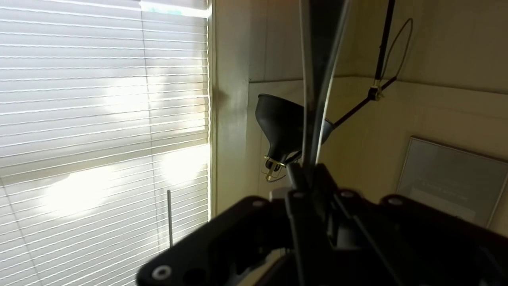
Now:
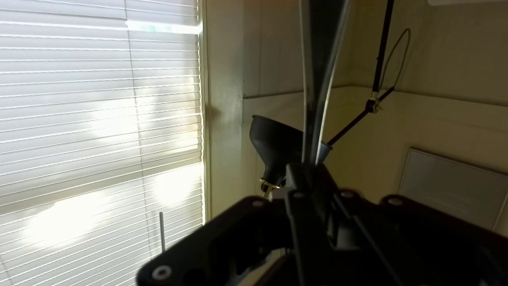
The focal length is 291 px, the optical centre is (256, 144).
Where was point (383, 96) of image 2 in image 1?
[386, 85]
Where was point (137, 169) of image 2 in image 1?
[147, 147]
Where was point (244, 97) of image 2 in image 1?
[250, 82]
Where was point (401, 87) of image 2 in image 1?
[403, 77]
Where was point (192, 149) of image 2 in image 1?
[199, 130]
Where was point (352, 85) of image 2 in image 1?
[355, 75]
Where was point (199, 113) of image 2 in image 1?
[206, 95]
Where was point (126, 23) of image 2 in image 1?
[139, 3]
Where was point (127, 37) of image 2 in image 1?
[141, 17]
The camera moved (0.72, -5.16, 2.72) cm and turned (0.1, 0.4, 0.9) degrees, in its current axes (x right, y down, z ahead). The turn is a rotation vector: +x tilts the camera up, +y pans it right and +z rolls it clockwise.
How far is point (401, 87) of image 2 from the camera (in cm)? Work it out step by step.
Same point in image 1: (403, 77)
Lens distortion: small
Without the rotation = (403, 77) rotated by (-0.1, -0.4, -0.9) degrees = (399, 75)
Disparity in y = 75 - 87 = -12 px
Pixels from centre = 75 - 144 = -69 px
Depth = (focal length * move down - pixels from centre * move ahead) / disparity = (291 * (-5.16) - (-69) * 2.72) / (-12) = (-1501.56 - (-187.68)) / (-12) = -1313.88 / (-12) = 109.5 cm
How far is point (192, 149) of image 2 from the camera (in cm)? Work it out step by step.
Same point in image 1: (199, 130)
Lens distortion: small
Without the rotation = (199, 130) rotated by (-0.1, -0.4, -0.9) degrees = (197, 131)
Disparity in y = 131 - 149 = -18 px
Pixels from centre = 131 - 144 = -13 px
Depth = (focal length * move down - pixels from centre * move ahead) / disparity = (291 * (-5.16) - (-13) * 2.72) / (-18) = (-1501.56 - (-35.36)) / (-18) = -1466.2 / (-18) = 81.5 cm
